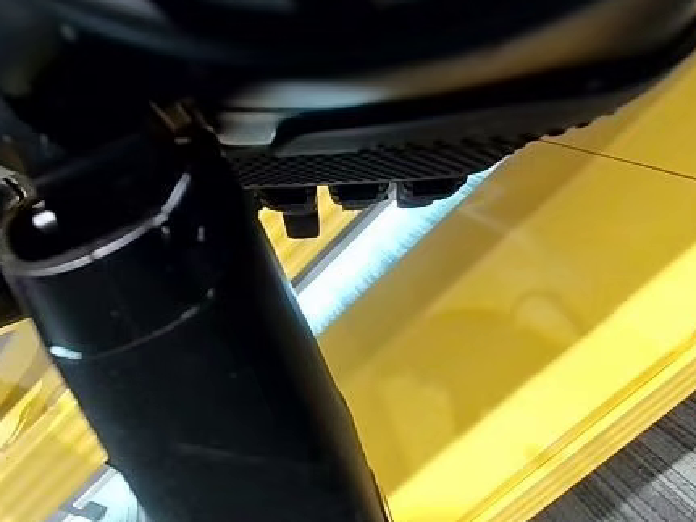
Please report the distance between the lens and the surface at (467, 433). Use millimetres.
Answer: 514 millimetres.
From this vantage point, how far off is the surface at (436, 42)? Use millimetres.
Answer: 54 millimetres.
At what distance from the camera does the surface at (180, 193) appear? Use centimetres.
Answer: 5.2 centimetres.
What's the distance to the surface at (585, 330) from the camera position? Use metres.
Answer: 0.511 metres.
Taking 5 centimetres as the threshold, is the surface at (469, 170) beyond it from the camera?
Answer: Yes.
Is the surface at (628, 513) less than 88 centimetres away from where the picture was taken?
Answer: Yes.
